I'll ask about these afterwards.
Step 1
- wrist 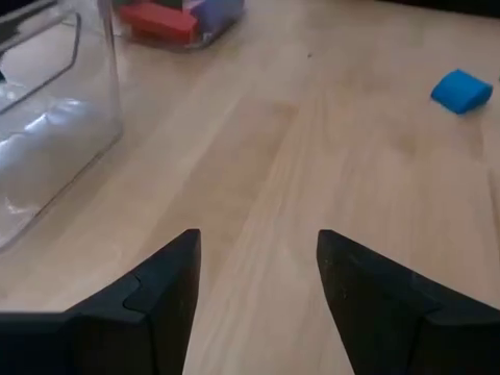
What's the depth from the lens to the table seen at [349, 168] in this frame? about 9.2 inches
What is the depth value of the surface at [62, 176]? about 8.4 inches
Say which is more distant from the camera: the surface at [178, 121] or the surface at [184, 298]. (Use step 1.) the surface at [178, 121]
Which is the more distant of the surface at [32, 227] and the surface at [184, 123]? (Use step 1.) the surface at [184, 123]
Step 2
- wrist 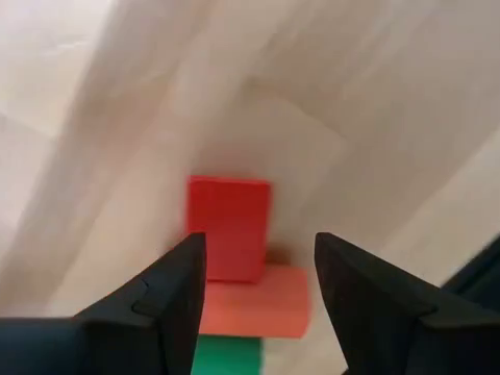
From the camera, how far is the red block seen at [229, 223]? about 4.7 inches
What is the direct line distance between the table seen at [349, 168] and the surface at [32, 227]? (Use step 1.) about 8.0 inches
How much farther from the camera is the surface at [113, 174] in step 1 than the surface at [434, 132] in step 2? 3.5 inches
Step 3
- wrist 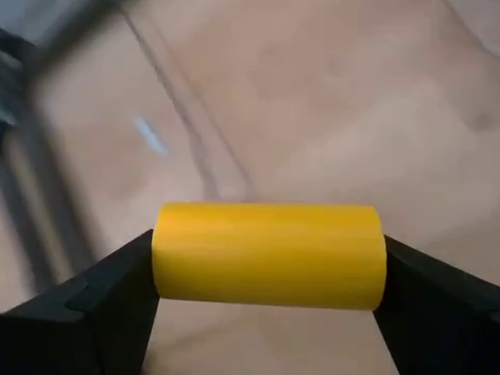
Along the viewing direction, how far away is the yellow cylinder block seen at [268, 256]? about 3.4 inches
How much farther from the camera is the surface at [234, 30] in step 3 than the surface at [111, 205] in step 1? 2.5 inches
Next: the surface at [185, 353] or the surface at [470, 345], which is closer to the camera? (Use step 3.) the surface at [470, 345]
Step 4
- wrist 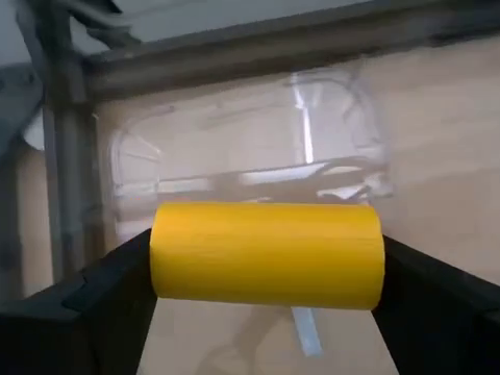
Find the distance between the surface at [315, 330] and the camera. about 6.5 inches
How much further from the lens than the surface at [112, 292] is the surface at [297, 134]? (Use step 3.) about 7.1 inches
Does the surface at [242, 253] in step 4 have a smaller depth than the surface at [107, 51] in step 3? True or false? true
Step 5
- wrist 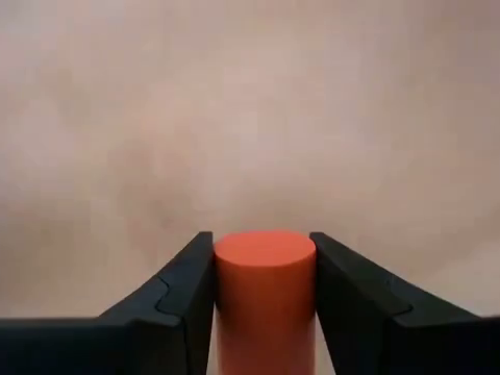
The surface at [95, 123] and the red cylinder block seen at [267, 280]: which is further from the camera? the surface at [95, 123]
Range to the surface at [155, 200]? about 7.2 inches
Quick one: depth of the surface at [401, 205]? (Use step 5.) about 6.7 inches
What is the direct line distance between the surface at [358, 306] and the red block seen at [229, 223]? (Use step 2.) about 2.1 inches
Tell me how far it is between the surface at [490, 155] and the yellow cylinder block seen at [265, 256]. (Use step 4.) about 5.3 inches
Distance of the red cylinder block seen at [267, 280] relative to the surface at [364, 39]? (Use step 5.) about 5.7 inches
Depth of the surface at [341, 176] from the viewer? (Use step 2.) about 5.2 inches
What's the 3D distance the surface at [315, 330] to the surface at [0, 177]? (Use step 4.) about 7.1 inches
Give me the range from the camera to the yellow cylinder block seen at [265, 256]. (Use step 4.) about 3.4 inches
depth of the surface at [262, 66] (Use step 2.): about 4.3 inches
